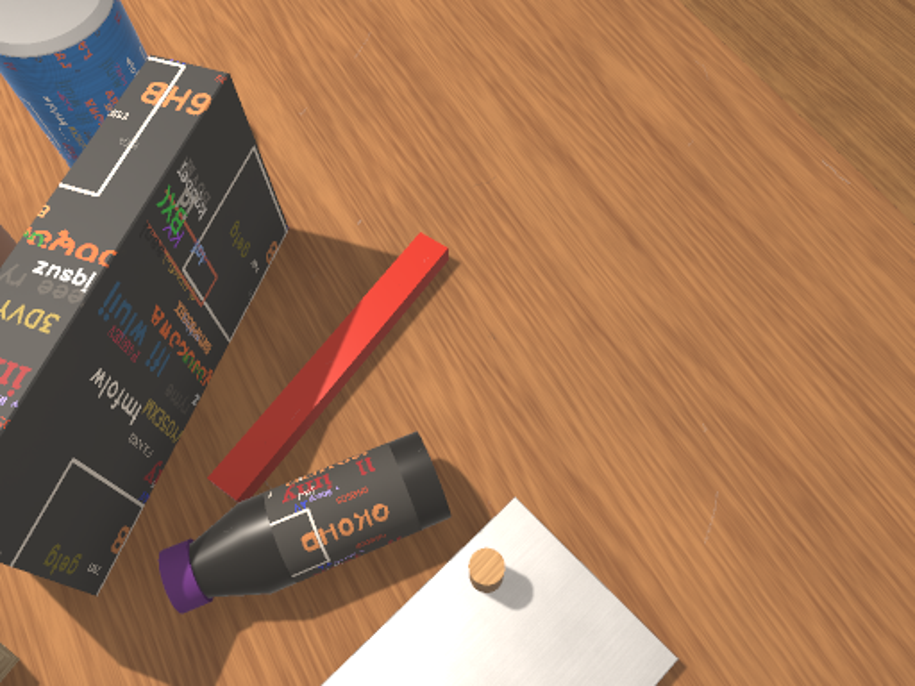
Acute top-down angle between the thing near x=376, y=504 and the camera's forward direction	70 deg
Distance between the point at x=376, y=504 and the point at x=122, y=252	15.1 centimeters
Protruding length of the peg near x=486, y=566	2.2 centimeters
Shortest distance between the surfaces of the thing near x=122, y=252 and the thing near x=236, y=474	2.9 centimeters
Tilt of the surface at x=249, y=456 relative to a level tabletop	0 deg
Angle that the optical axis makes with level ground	63 deg
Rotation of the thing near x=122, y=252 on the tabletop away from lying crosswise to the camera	71 deg
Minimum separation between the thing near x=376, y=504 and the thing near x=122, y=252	3.1 centimeters
